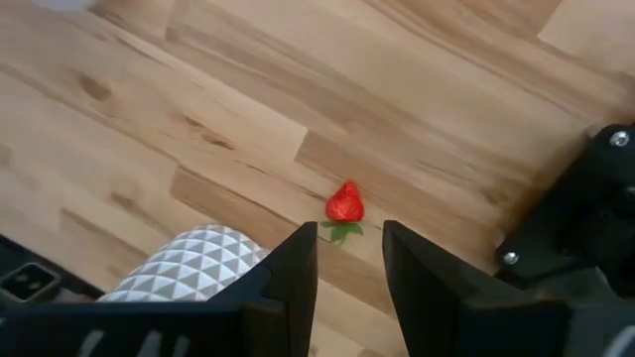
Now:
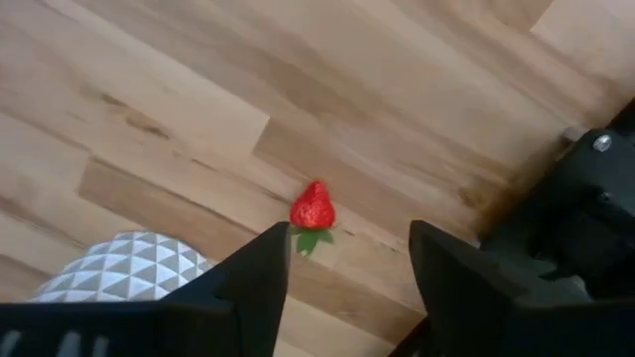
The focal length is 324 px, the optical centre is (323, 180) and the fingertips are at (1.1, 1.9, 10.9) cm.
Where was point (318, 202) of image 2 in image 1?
[348, 199]
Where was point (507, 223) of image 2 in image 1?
[531, 220]
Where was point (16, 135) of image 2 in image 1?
[131, 150]
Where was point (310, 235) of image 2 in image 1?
[341, 228]
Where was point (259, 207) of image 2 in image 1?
[300, 204]
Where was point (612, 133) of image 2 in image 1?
[629, 128]
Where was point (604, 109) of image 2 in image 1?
[630, 105]
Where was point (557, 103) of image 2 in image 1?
[575, 103]
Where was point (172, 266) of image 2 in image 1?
[234, 251]
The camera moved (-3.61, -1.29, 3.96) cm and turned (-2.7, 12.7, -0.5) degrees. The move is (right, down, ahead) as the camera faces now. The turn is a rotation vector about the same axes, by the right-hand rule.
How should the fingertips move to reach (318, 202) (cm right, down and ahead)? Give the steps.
Match in image 1: (348, 199)
Lens distortion: small
Without the rotation = (348, 199) rotated by (2.7, -12.7, 0.5) degrees = (276, 184)
Disparity in x = 276 − 318 = -42 px
Pixels from centre = 276 − 323 = -47 px
Depth = (focal length × move right − pixels from centre × move ahead) / disparity = (324 × (-3.61) − (-47) × 3.96) / (-42) = (-1169.64 − (-186.12)) / (-42) = -983.52 / (-42) = 23.4 cm
Right of the camera = (x − centre x) × depth / focal length = (318 − 323) × 23.4 / 324 = -0.4 cm
Down from the camera = (y − centre y) × depth / focal length = (202 − 180) × 23.4 / 324 = 1.6 cm
Offset = (right, down, depth) − fingertips = (-0.4, 1.6, 23.4) − (1.1, 1.9, 10.9) = (-1.5, -0.3, 12.5) cm
Between the fingers? no
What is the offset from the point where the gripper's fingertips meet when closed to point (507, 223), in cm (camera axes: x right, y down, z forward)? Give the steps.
Match in image 1: (531, 220)
Lens distortion: small
Without the rotation = (531, 220) rotated by (2.7, -12.7, 0.5) degrees = (440, 202)
Disparity in x = 440 − 507 = -67 px
Pixels from centre = 440 − 323 = 117 px
Depth = (focal length × move right − pixels from centre × move ahead) / disparity = (324 × (-3.61) − 117 × 3.96) / (-67) = (-1169.64 − 463.32) / (-67) = -1632.96 / (-67) = 24.4 cm
Right of the camera = (x − centre x) × depth / focal length = (507 − 323) × 24.4 / 324 = 13.9 cm
Down from the camera = (y − centre y) × depth / focal length = (223 − 180) × 24.4 / 324 = 3.2 cm
Offset = (right, down, depth) − fingertips = (13.9, 3.2, 24.4) − (1.1, 1.9, 10.9) = (12.8, 1.3, 13.5) cm
Between the fingers? no
